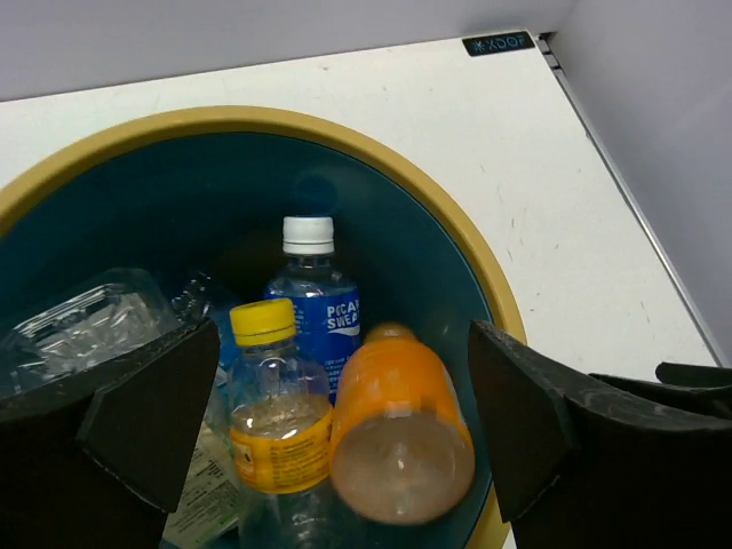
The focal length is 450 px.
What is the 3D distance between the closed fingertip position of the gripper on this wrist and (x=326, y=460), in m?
0.097

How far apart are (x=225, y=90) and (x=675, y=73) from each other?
0.544 m

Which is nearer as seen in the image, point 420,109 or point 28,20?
point 28,20

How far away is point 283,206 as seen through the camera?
270 millimetres

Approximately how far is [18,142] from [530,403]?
59.2 centimetres

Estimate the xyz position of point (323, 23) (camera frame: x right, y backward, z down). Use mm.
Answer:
(-42, -542, -311)

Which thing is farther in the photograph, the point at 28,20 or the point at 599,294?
the point at 599,294

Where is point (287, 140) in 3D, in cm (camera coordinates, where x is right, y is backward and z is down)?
(-3.5, -22.2, -6.9)

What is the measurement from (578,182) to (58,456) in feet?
2.038

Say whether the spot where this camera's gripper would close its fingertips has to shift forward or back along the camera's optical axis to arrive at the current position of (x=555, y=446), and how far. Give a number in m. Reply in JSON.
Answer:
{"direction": "back", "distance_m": 0.067}

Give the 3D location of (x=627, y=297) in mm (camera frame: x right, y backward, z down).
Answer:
(319, -526, 23)

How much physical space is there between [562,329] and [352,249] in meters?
0.331

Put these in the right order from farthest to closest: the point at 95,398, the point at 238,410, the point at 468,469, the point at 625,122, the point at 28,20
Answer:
the point at 625,122 > the point at 28,20 > the point at 238,410 > the point at 468,469 > the point at 95,398

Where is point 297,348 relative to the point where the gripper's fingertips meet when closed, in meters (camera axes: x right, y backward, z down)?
(-0.026, -0.090, 0.020)

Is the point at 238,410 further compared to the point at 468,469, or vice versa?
the point at 238,410

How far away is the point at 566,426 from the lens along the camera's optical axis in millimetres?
78

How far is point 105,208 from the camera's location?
22.4cm

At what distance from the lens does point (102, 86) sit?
1.719ft

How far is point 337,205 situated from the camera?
0.832ft

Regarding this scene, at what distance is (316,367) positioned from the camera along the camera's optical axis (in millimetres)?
240

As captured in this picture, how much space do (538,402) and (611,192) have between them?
22.93 inches

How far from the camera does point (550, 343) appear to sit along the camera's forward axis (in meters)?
0.493

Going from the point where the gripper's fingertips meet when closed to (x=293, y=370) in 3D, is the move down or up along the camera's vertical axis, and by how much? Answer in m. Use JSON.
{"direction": "down", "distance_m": 0.030}

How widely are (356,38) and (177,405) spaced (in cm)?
57.9

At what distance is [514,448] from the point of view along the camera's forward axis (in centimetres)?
10.5

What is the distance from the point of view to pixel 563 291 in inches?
20.37

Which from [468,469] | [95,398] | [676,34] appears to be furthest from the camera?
[676,34]
